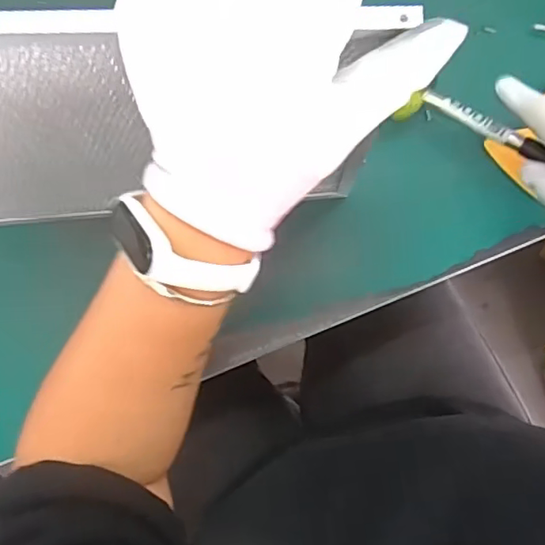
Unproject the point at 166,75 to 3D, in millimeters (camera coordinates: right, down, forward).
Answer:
(-45, -82, 245)

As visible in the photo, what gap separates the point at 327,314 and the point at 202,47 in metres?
0.280

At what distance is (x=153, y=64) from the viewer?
0.793ft

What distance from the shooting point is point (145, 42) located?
0.776 feet

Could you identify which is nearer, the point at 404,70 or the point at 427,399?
the point at 404,70

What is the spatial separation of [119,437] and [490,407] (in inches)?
16.50

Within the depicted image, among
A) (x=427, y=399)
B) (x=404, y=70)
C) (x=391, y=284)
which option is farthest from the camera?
(x=427, y=399)

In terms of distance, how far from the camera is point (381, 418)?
1.897 ft

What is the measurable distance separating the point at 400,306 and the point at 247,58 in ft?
1.308

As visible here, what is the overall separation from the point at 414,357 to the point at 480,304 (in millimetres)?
720

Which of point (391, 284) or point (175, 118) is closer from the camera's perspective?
point (175, 118)

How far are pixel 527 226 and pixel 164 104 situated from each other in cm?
36.5

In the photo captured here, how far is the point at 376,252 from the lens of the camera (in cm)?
49.0

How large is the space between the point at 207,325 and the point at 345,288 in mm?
196

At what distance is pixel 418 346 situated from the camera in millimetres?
596

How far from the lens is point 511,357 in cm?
127.6

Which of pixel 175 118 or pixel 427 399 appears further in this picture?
pixel 427 399

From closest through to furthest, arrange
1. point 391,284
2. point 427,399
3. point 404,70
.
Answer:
1. point 404,70
2. point 391,284
3. point 427,399

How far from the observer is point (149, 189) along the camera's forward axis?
27.4cm

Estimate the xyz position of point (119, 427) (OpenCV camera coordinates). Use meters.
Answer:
(-0.088, 0.090, 0.318)

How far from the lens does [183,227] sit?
0.891 ft

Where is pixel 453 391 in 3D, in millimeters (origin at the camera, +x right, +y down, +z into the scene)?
(195, 129, 590)

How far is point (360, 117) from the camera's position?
257mm
